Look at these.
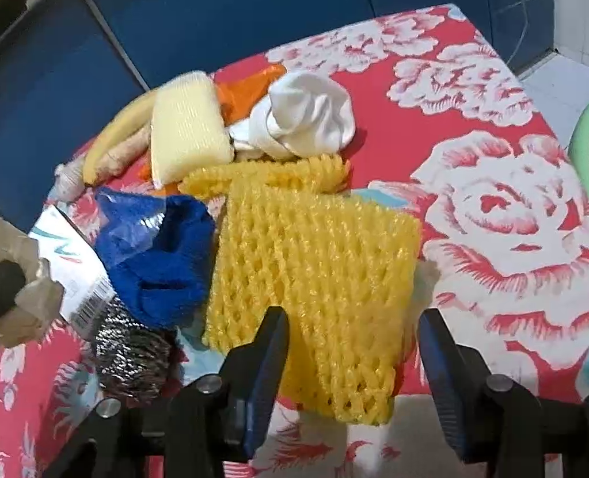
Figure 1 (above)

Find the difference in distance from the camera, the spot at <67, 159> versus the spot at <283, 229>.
16.2in.
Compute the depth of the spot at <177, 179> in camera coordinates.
8.4in.
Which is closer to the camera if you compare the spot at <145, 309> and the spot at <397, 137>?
The spot at <145, 309>.
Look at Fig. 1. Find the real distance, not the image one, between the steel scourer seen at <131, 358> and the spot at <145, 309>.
1.1in.
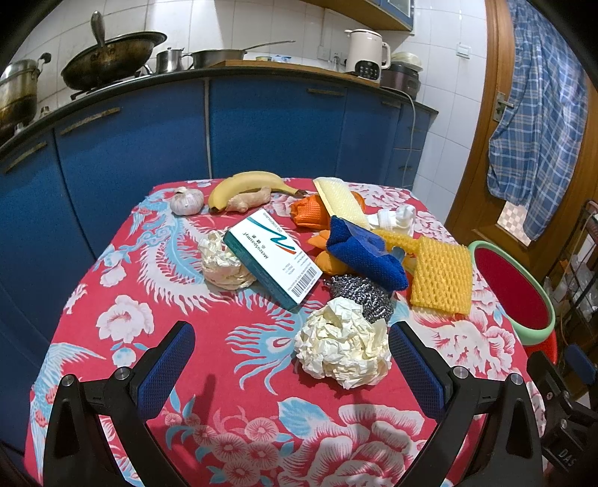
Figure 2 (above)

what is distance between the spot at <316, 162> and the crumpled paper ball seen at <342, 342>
28.2in.
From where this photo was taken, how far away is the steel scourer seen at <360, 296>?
7.3in.
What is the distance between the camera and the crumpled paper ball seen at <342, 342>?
5.6in.
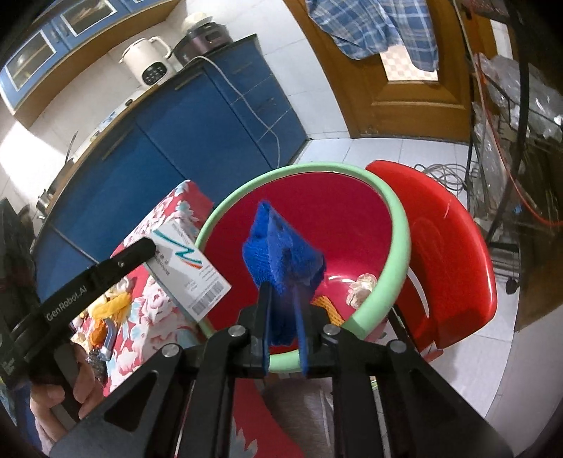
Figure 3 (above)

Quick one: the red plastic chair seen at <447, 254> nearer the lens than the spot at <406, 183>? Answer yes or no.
Yes.
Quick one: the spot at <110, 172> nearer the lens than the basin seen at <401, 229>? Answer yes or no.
No.
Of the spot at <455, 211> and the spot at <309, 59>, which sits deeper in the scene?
The spot at <309, 59>.
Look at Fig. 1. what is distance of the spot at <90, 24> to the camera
16.7in.
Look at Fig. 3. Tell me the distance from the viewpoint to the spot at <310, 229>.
13.8in.
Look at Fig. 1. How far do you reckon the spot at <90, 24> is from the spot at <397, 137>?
21.4in.
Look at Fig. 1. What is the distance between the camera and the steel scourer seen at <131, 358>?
5.6in.
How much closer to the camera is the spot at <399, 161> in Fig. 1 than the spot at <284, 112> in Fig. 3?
36.2in.
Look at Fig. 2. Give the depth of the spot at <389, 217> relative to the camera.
11.3in.
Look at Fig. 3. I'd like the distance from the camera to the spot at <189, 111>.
28.1in.
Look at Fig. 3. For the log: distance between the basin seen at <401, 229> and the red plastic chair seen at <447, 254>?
5.1in.
